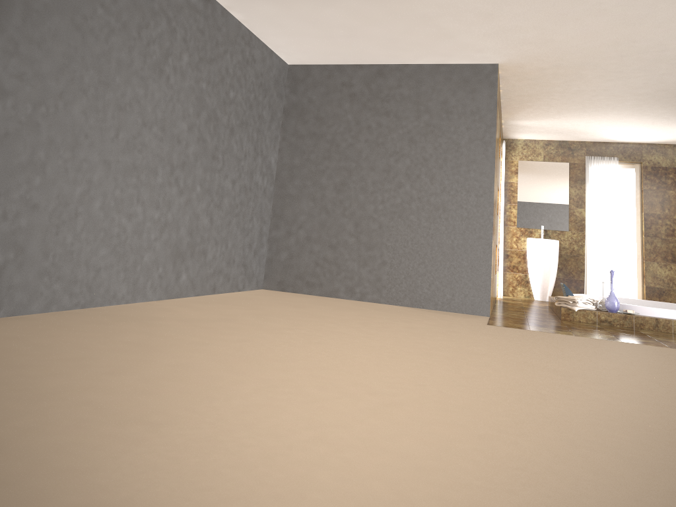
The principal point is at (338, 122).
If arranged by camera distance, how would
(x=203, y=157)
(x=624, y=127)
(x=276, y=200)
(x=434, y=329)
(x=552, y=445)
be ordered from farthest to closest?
(x=624, y=127) → (x=276, y=200) → (x=203, y=157) → (x=434, y=329) → (x=552, y=445)

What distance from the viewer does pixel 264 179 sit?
6018 millimetres

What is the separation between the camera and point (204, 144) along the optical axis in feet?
15.8

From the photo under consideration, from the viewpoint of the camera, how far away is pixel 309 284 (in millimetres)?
5908

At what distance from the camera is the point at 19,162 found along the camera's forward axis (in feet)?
9.93

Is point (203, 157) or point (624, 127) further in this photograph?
point (624, 127)

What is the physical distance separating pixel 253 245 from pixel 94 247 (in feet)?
7.71

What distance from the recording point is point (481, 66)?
5925 millimetres

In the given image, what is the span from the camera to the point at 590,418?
2051mm

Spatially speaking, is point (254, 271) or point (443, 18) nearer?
point (443, 18)

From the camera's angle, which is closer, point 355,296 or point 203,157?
point 203,157

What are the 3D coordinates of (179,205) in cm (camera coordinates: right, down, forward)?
(-125, 66, 449)

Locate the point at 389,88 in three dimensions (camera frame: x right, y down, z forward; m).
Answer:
(0.56, -0.36, 6.15)

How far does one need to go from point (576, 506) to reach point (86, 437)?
117 centimetres

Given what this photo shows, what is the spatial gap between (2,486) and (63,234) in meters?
2.41

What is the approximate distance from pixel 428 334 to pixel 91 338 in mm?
2151

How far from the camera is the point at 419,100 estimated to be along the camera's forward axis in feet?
19.8

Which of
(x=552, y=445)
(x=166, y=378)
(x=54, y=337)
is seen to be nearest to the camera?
(x=552, y=445)

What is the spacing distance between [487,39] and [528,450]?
4.11 m

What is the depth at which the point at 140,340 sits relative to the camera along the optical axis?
106 inches

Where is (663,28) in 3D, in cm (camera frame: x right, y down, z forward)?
(267, -77, 469)

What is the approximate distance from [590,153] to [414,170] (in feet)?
14.7

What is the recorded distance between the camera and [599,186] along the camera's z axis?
883 cm
